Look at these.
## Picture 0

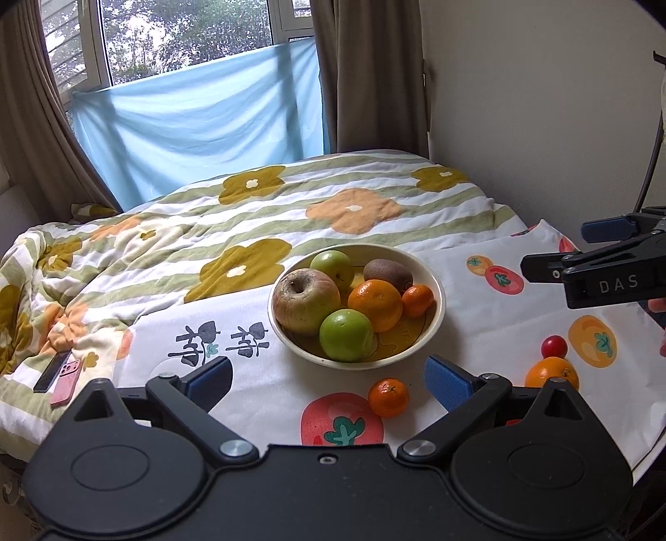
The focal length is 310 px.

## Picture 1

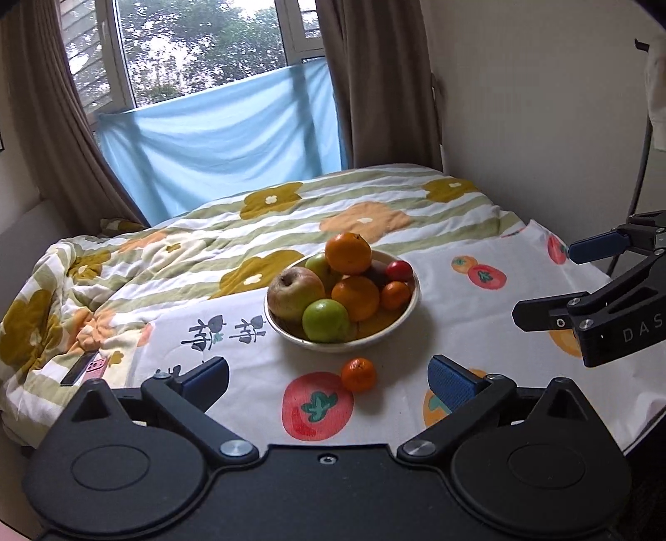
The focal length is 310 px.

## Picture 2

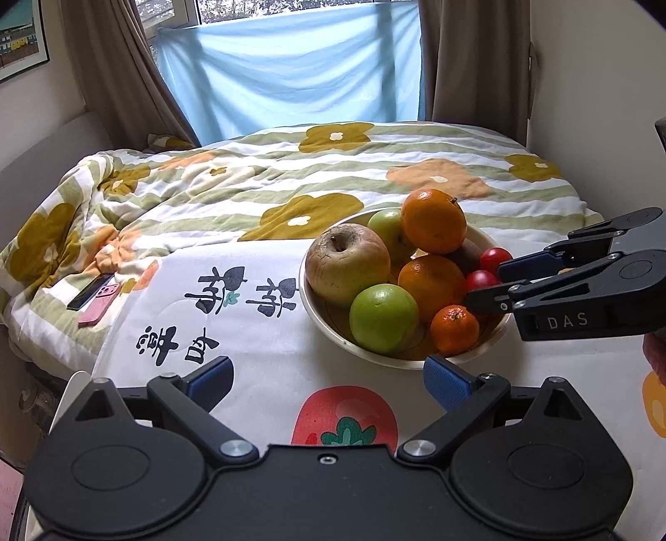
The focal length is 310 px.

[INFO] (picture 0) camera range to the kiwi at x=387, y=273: 363 mm
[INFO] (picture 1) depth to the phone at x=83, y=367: 665 mm
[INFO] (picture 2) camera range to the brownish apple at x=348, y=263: 239 mm
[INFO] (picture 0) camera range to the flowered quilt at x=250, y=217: 975 mm
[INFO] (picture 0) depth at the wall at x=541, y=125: 744 mm
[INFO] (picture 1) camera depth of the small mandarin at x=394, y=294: 371 mm
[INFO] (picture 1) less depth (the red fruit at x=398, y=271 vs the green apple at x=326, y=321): the green apple
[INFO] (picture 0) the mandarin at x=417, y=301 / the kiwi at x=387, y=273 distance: 54 mm
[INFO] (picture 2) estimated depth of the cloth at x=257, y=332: 283 mm
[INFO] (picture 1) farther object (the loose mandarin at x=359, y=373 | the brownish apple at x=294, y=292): the brownish apple
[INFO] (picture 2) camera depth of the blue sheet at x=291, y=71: 1230 mm
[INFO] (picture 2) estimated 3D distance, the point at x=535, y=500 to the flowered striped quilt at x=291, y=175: 979 mm
